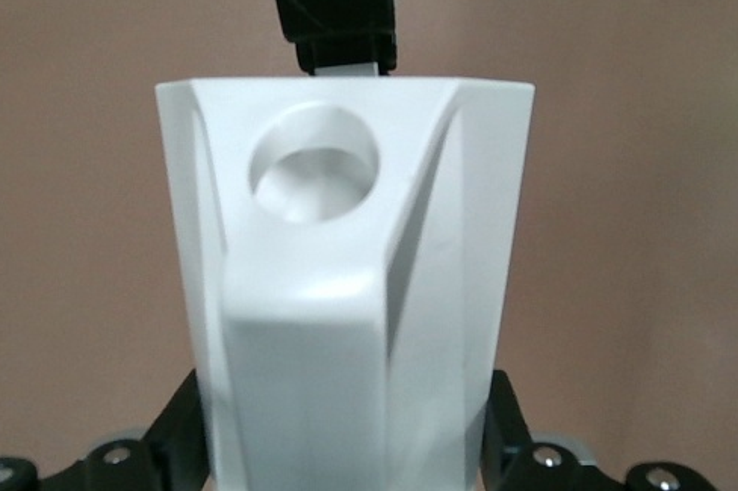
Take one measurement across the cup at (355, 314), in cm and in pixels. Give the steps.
Physical size ≈ 6.6 cm
Opposite edges: (188, 314), (499, 314)
Apparent size = 499 - 188 = 311 px
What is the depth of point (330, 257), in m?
0.09
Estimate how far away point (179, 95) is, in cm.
11.4
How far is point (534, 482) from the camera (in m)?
0.10
